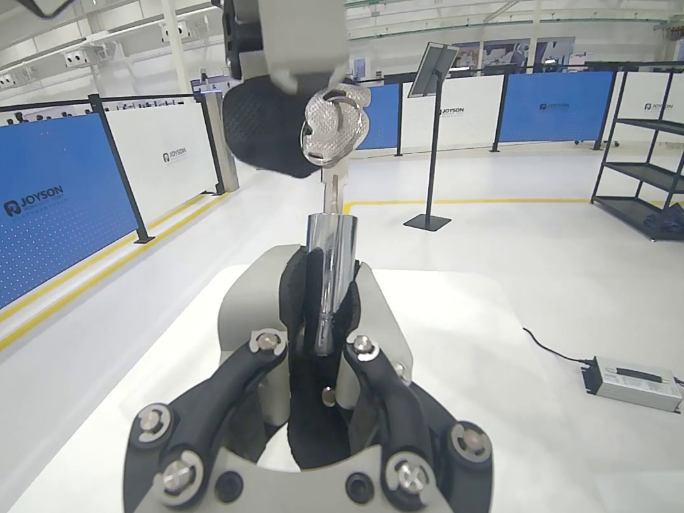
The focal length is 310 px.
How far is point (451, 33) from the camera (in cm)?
513.0
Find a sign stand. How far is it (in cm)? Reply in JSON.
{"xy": [436, 60], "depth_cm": 194.8}
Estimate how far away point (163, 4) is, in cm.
457.2
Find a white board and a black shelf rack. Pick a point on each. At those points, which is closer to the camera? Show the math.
White board: at (163, 145), depth ≈ 296.3 cm
Black shelf rack: at (633, 210), depth ≈ 216.3 cm
Compare the depths: 216.3 < 296.3
Closer to the camera: black shelf rack
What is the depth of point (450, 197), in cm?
293.9
